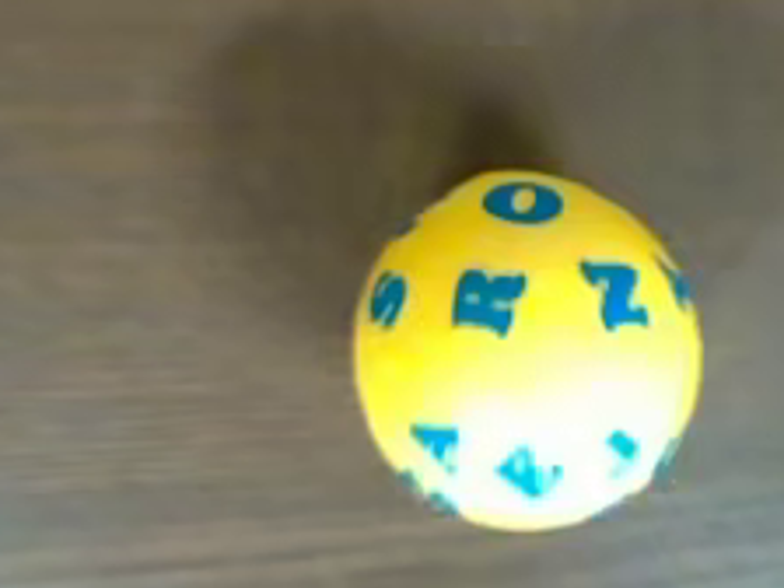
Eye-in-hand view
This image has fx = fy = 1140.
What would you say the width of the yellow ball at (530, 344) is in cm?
It measures about 6.2 centimetres.
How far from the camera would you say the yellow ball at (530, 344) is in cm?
The yellow ball at (530, 344) sits about 19.0 centimetres away.
